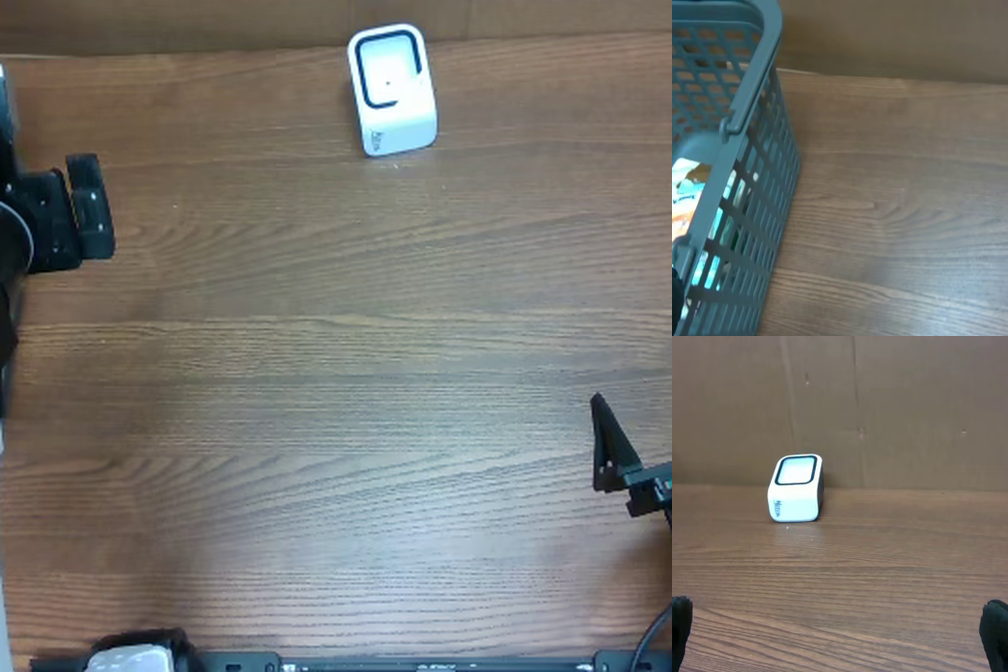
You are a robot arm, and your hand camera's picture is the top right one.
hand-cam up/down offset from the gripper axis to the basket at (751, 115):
up by 0.4 cm
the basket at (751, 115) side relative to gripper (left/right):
left
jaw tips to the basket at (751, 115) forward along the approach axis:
17.9 cm
